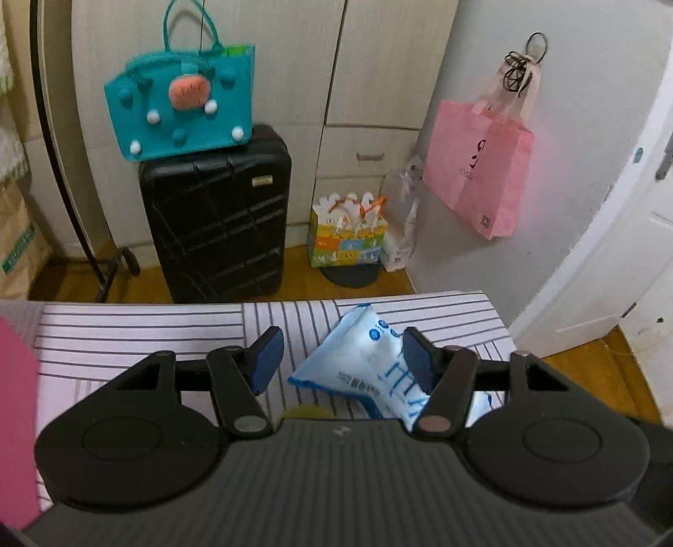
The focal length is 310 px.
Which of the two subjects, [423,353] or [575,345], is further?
[575,345]

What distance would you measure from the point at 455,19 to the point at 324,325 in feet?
3.333

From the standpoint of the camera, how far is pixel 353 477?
0.044 metres

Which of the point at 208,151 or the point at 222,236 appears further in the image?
the point at 222,236

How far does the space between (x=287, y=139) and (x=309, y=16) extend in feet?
1.215

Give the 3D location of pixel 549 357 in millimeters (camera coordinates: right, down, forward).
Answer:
(870, 403, 1043)

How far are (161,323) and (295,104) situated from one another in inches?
29.76

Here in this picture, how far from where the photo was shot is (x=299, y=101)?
0.784m

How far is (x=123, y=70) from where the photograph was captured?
1.711 ft

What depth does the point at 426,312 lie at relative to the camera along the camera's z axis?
10.03 inches

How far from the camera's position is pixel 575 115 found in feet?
1.481

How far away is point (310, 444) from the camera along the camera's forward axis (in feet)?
0.170

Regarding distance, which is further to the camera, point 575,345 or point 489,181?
point 575,345

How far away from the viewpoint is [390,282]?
1.190 metres

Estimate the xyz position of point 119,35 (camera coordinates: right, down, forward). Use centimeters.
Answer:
(-51.8, -52.7, 45.2)

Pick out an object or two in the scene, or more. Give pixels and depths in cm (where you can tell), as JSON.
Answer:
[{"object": "green ball", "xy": [311, 411]}, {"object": "wipes pack", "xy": [370, 362], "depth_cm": 17.6}, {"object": "striped table", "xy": [139, 333], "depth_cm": 18.8}, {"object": "pink box", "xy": [17, 421]}]

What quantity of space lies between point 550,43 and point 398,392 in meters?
0.764

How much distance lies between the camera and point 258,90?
0.720 m
